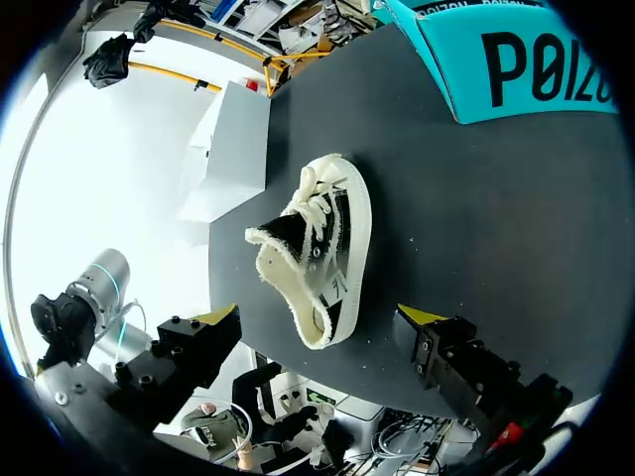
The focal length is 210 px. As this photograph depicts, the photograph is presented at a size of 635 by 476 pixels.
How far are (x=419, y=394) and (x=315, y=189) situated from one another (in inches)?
11.64

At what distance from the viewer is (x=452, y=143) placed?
0.627 feet

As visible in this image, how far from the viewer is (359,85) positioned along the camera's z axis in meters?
0.288

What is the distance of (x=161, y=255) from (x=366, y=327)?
4.962 feet

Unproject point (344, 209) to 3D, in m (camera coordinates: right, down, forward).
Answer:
(0.030, -0.031, 0.242)

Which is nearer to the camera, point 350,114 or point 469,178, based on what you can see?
point 469,178

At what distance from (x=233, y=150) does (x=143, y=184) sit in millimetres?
1293

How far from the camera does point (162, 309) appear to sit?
1.139m

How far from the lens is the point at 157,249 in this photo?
1.167m

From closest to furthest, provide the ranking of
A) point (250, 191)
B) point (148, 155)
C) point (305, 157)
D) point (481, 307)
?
point (481, 307)
point (305, 157)
point (250, 191)
point (148, 155)

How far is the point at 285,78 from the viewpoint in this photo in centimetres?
164.8

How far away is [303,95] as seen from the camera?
1.282 ft

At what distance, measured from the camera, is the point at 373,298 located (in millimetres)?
252

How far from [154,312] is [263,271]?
1481 mm

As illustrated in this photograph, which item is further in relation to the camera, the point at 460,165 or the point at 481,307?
the point at 460,165

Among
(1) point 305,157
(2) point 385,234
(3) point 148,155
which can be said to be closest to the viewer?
(2) point 385,234

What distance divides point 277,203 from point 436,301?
33.1cm

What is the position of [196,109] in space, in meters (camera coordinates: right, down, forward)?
(-1.048, -1.091, 1.331)

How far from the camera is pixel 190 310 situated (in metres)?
1.309

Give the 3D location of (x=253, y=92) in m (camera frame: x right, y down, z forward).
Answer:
(-0.174, -0.384, 0.445)

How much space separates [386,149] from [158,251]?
1556 mm

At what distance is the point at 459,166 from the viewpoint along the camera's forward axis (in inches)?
7.35

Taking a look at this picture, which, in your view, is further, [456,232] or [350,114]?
[350,114]
